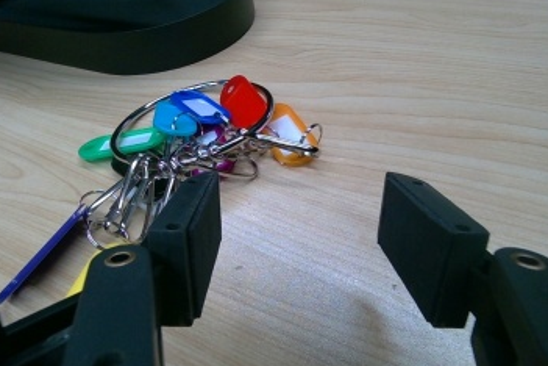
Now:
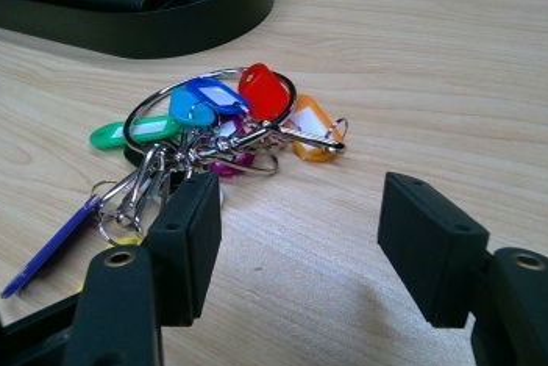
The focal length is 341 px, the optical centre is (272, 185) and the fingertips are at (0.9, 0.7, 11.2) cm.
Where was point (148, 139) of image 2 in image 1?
[134, 150]
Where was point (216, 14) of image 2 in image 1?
[198, 30]
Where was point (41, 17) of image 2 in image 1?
[31, 39]
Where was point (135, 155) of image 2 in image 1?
[121, 166]
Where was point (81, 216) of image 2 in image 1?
[70, 225]
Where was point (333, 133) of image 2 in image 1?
[307, 138]
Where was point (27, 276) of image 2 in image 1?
[18, 282]
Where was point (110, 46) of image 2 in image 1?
[98, 63]
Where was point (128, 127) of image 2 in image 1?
[115, 139]
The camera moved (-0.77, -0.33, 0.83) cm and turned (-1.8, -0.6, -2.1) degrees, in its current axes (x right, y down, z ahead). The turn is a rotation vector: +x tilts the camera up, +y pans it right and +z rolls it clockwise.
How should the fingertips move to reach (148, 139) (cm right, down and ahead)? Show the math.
Match in image 1: (134, 150)
Lens distortion: small
Without the rotation = (134, 150) rotated by (1.8, 0.6, 2.1) degrees = (139, 134)
Shift in x = 139 - 148 = -9 px, too small to triangulate
Estimated depth ≈ 16.5 cm
Right of the camera = (x - centre x) · depth / focal length = (148 - 272) · 16.5 / 341 = -6.0 cm
Down from the camera = (y - centre y) · depth / focal length = (139 - 185) · 16.5 / 341 = -2.2 cm
From the fingertips = (right, down, depth) - fingertips = (-6.0, -2.2, 16.5) - (0.9, 0.7, 11.2) = (-6.9, -2.9, 5.3) cm
Between the fingers? no
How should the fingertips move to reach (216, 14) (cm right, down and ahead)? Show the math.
Match in image 1: (198, 30)
Lens distortion: small
Without the rotation = (198, 30) rotated by (1.8, 0.6, 2.1) degrees = (207, 15)
Shift in x = 207 - 216 = -9 px, too small to triangulate
Estimated depth ≈ 21.1 cm
Right of the camera = (x - centre x) · depth / focal length = (216 - 272) · 21.1 / 341 = -3.5 cm
Down from the camera = (y - centre y) · depth / focal length = (14 - 185) · 21.1 / 341 = -10.6 cm
From the fingertips = (right, down, depth) - fingertips = (-3.5, -10.6, 21.1) - (0.9, 0.7, 11.2) = (-4.4, -11.3, 9.9) cm
Between the fingers? no
